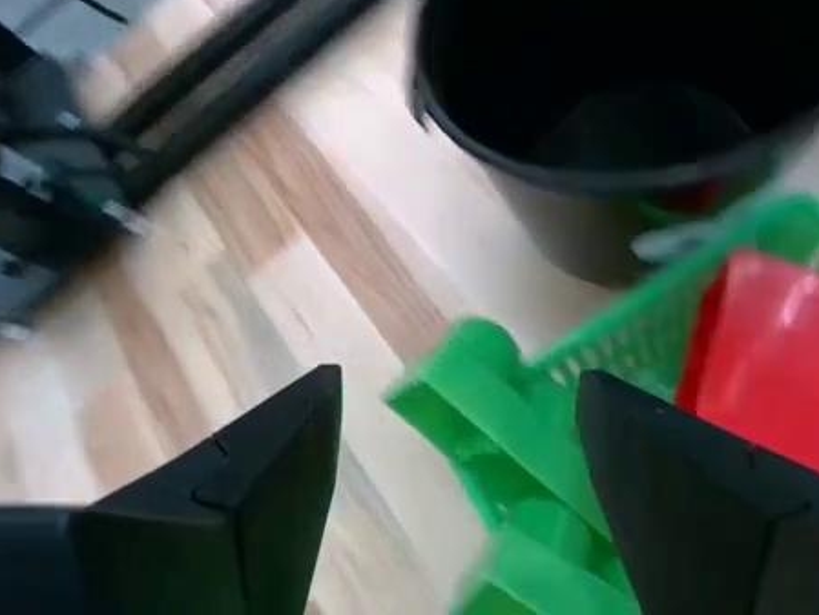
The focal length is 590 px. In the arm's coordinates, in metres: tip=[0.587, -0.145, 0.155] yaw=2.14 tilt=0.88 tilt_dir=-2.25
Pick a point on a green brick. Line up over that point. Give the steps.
Green brick: pixel (500, 437)
Spot straight below the gripper: (534, 460)
Error right in the picture ≈ -0.008 m
Error up in the picture ≈ 0.006 m
Picture right, in the arm's axes = (cos(yaw), sin(yaw)) = (cos(2.14), sin(2.14)) = (-0.539, 0.842)
Picture up, in the arm's axes = (-sin(yaw), cos(yaw)) = (-0.842, -0.539)
Move = error right × picture right + error up × picture up = -0.008 × (-0.539, 0.842) + 0.006 × (-0.842, -0.539) = (-0.001, -0.010) m
Target = tip + move = (0.587, -0.145) + (-0.001, -0.010) = (0.586, -0.155) m
Length of the move = √((-0.001)² + (-0.010)²) = 0.010 m
Lined up before moving (within 0.02 m)? 0.010 < 0.02, so yes
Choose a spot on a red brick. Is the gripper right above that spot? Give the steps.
Red brick: pixel (779, 364)
Spot straight below the gripper: (534, 460)
Error right in the picture ≈ 0.071 m
Error up in the picture ≈ 0.024 m
Picture right, in the arm's axes = (cos(yaw), sin(yaw)) = (cos(2.14), sin(2.14)) = (-0.539, 0.842)
Picture up, in the arm's axes = (-sin(yaw), cos(yaw)) = (-0.842, -0.539)
Move = error right × picture right + error up × picture up = 0.071 × (-0.539, 0.842) + 0.024 × (-0.842, -0.539) = (-0.058, 0.047) m
Target = tip + move = (0.587, -0.145) + (-0.058, 0.047) = (0.529, -0.098) m
Length of the move = √((-0.058)² + 0.047²) = 0.075 m
Lined up (within 0.02 m)? 0.075 ≥ 0.02, so no
